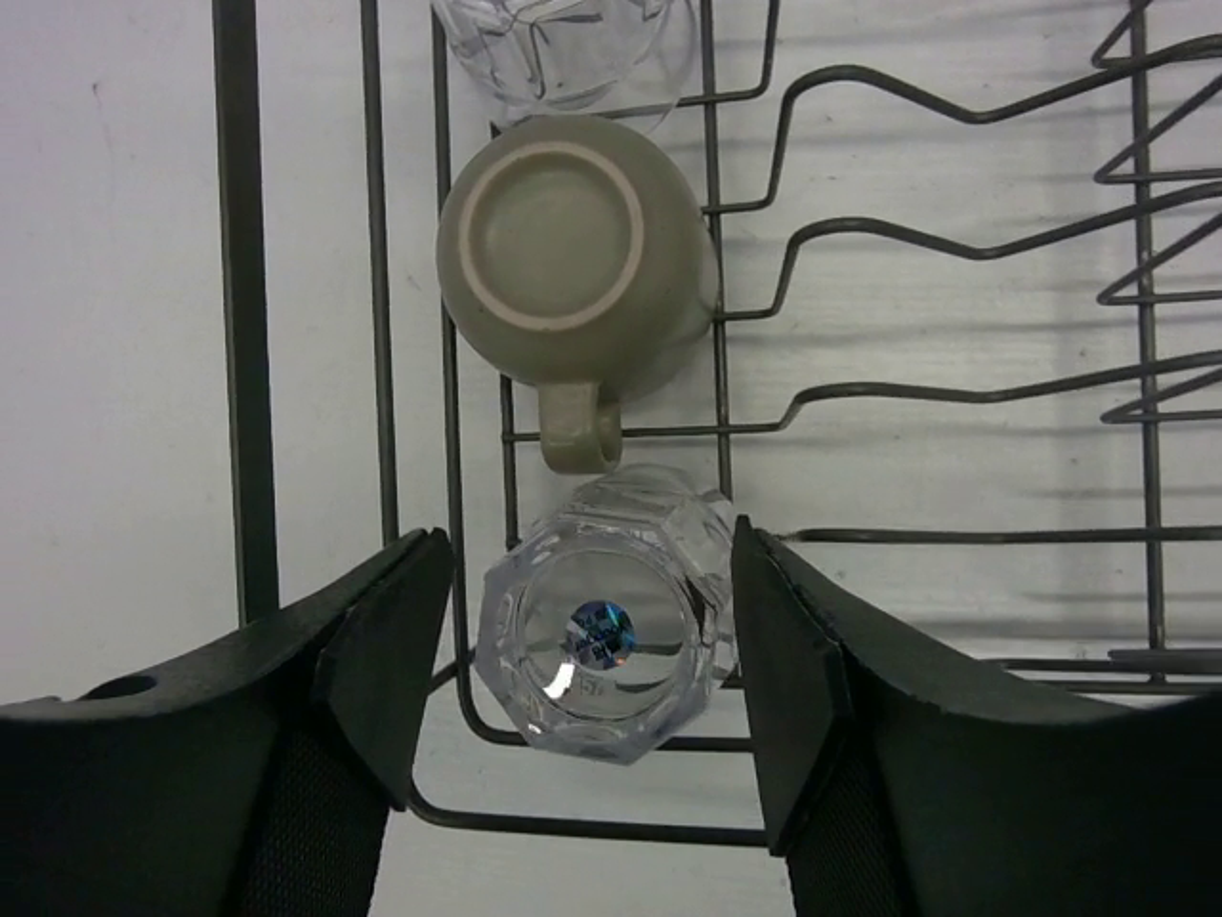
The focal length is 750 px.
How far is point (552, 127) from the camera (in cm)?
16.2
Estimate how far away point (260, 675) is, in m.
0.081
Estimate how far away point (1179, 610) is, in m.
0.209
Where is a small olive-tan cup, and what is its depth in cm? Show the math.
Pixel: (575, 247)
Edge pixels: (495, 139), (658, 384)
Size in the image = sqrt((658 - 495)^2 + (384 - 139)^2) = 294 px
Real size: about 6.7 cm
Distance = focal length * real size / size in the image = 750 * 6.7 / 294 = 17.1 cm
